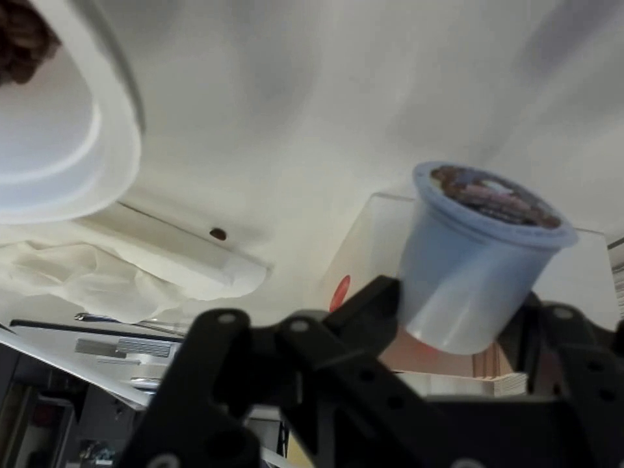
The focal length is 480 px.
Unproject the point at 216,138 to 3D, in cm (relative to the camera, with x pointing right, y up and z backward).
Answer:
(-4.0, 4.0, -20.6)

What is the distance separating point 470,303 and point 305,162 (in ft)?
0.355

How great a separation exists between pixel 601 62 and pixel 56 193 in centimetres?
17.2

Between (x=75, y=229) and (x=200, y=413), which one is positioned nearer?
(x=200, y=413)

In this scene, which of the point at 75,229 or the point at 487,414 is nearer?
the point at 487,414

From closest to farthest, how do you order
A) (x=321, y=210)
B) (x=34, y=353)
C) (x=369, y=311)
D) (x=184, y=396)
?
(x=184, y=396)
(x=369, y=311)
(x=321, y=210)
(x=34, y=353)

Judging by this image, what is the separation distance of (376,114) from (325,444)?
0.123 m

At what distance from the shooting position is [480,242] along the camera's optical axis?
123 mm

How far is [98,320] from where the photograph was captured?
20.91 inches

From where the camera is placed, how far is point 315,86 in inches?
6.75

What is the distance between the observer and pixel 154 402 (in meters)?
0.095

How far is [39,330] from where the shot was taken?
586 millimetres

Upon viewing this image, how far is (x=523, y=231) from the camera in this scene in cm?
12.0

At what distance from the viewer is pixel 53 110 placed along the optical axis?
14.3 centimetres

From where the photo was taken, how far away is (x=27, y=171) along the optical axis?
0.485 ft

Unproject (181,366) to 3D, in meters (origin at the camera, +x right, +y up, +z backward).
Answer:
(-0.028, -0.029, -0.106)

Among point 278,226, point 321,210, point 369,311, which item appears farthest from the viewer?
point 278,226

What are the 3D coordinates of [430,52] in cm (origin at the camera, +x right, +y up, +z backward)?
(3.9, 5.9, -15.3)

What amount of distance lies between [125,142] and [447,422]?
3.44 inches

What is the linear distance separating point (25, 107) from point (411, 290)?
0.428 feet

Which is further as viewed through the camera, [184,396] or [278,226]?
[278,226]

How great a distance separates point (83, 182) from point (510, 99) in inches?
5.58

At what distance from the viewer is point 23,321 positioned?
0.570 meters
